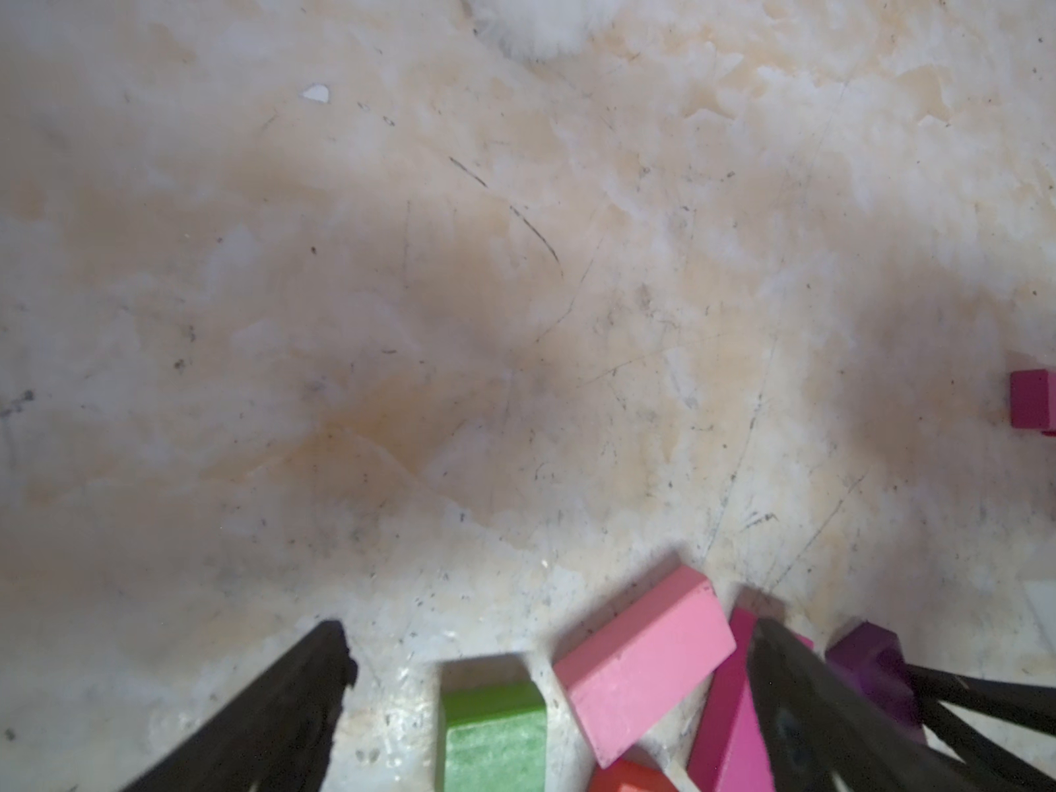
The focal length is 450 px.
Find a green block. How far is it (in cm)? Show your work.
Position in the image: (494, 733)
Edge pixels: (442, 733), (547, 733)
Span in the image = 547 - 442 = 105 px
True span ≈ 3.1 cm
Depth = focal length × true span / span in the image = 450 × 3.1 / 105 = 13.3 cm
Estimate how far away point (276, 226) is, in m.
0.128
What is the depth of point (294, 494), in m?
0.126
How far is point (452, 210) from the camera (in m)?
0.145
